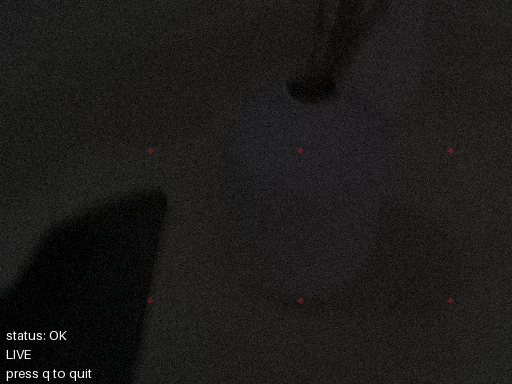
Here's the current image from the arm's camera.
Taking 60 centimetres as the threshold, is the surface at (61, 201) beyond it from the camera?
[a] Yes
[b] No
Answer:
[b] No
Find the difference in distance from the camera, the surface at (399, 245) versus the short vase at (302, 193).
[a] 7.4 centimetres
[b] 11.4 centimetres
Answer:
[a] 7.4 centimetres
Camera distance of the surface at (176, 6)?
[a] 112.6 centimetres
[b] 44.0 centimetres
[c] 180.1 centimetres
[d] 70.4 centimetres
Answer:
[b] 44.0 centimetres
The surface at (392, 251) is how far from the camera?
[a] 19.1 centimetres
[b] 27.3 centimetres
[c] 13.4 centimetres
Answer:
[b] 27.3 centimetres
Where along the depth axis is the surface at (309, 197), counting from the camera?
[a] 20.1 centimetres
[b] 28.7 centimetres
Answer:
[a] 20.1 centimetres
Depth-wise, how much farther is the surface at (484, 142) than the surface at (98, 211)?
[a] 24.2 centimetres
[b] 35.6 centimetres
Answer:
[a] 24.2 centimetres
